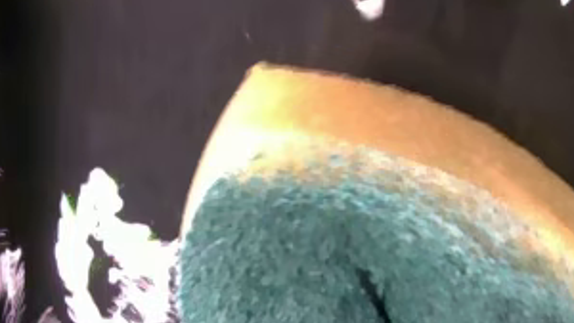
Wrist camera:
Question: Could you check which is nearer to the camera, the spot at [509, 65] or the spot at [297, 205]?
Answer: Closer: the spot at [297, 205]

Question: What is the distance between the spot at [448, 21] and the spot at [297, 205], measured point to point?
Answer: I'd say 5.2 centimetres.

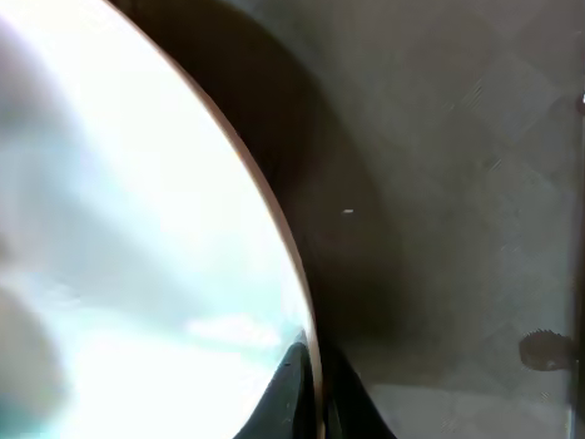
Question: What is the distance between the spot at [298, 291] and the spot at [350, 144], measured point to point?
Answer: I'd say 3.4 centimetres.

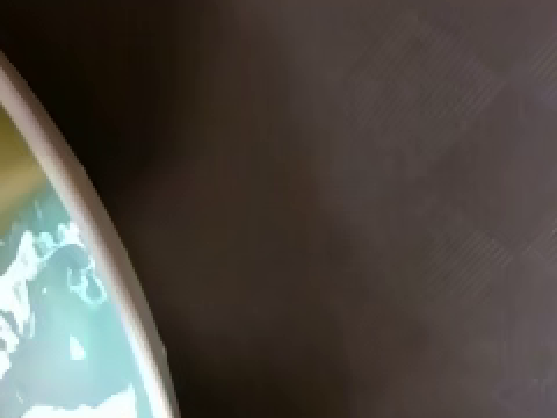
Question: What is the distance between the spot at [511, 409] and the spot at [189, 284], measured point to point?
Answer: I'd say 3.9 centimetres.

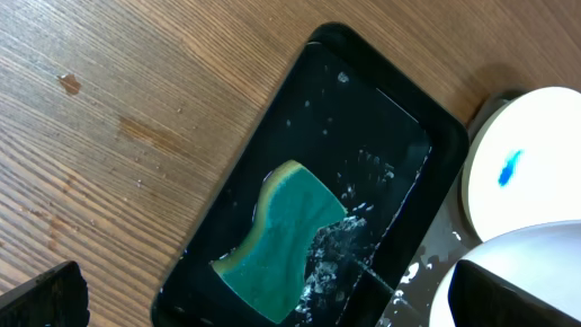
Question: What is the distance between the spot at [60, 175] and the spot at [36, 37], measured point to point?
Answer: I'd say 9.7 centimetres.

